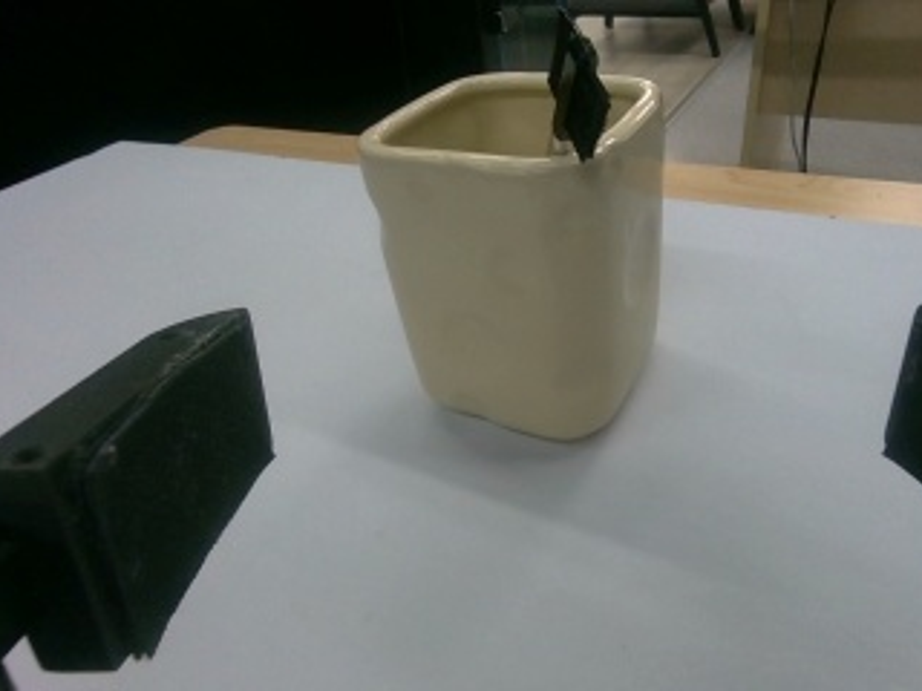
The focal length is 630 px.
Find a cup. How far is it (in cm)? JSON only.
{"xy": [528, 274], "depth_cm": 18.3}
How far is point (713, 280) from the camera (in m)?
0.308
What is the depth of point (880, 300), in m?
0.282
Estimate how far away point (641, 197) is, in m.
0.198
